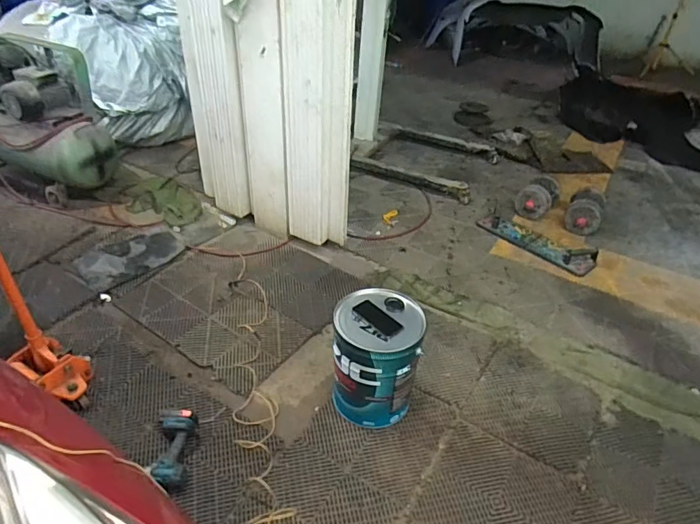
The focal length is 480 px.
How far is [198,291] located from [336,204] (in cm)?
74.1

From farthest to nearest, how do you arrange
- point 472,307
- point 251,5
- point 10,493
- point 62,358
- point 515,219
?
point 515,219 > point 472,307 > point 251,5 > point 62,358 > point 10,493

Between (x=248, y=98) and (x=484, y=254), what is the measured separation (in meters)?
1.384

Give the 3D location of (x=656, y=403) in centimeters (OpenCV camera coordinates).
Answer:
(116.4, 53.7, 181.5)

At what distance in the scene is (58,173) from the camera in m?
2.295

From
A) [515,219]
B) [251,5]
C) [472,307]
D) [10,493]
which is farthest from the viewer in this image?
[515,219]

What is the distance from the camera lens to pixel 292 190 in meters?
2.271

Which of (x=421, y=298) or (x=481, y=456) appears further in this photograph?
(x=421, y=298)

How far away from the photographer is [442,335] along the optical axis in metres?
1.985

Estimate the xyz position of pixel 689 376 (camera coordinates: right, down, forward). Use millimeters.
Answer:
(1398, 472, 1966)

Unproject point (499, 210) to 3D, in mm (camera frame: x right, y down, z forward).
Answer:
(873, -301, 2789)

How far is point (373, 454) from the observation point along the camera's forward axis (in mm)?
1557

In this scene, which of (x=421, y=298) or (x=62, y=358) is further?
(x=421, y=298)

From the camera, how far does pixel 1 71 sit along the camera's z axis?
89.77 inches

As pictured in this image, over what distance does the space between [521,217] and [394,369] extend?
63.61 inches

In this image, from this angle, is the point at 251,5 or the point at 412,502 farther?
the point at 251,5

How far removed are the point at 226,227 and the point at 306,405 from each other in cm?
120.3

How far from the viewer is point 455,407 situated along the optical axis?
1.722m

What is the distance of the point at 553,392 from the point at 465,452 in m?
0.454

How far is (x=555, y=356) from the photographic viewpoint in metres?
1.906

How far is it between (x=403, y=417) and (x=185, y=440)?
72.4 centimetres

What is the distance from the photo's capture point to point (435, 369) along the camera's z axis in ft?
6.067

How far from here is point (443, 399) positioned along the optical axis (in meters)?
1.745
